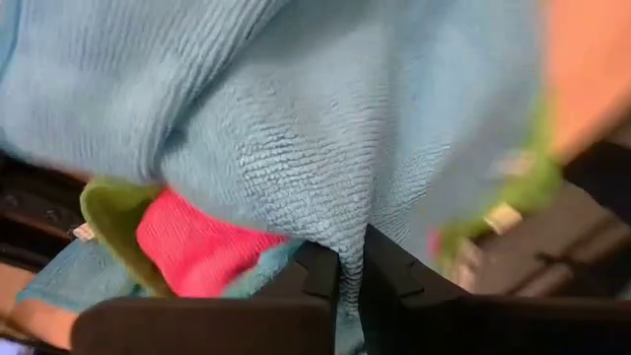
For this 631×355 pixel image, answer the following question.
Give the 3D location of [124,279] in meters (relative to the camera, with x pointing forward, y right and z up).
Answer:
(0.201, -0.123, -0.063)

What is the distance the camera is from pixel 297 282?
6.4cm

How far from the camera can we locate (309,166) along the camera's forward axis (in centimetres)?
8.7

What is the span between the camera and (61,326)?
268 millimetres

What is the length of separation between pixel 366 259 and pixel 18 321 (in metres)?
0.33

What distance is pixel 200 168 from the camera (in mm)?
99

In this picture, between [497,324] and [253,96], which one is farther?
[253,96]

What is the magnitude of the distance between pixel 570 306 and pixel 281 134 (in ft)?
0.23

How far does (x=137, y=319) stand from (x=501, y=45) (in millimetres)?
211

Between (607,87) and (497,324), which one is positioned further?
(607,87)

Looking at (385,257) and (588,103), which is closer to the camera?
(385,257)

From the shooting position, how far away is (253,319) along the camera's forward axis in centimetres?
3.5

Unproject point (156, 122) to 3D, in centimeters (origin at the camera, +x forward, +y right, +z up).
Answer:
(9.8, -5.0, 1.8)

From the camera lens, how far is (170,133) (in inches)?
4.01

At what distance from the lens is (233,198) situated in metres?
0.09

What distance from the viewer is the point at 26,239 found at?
207mm

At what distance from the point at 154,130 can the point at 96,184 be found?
88 mm

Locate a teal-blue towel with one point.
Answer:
(325, 128)
